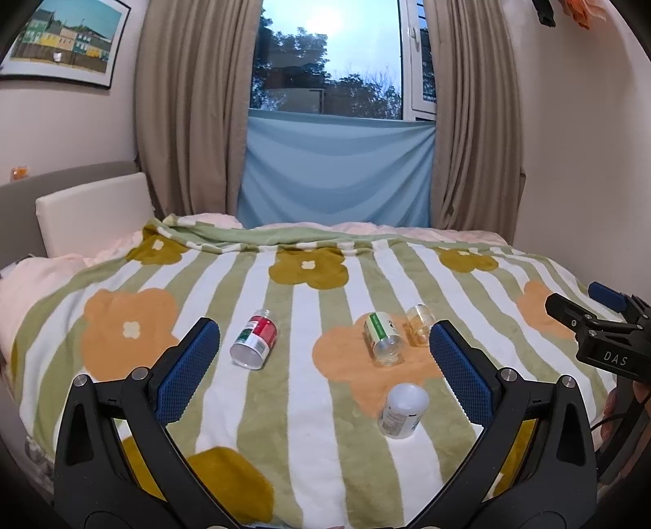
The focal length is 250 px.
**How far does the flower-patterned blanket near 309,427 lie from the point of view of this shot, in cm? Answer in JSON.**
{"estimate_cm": 30.5}

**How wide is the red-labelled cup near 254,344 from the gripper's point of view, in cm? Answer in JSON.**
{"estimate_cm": 6.5}

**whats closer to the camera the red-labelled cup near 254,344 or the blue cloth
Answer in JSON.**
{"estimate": "red-labelled cup"}

